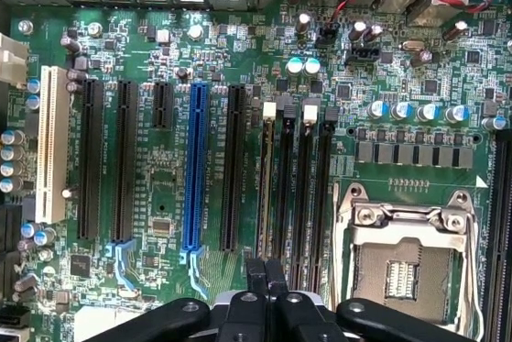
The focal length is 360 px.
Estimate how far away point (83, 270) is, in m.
0.210
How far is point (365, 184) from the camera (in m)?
0.196
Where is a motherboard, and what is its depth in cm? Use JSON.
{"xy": [190, 144], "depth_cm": 19.3}
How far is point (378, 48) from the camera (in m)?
0.183
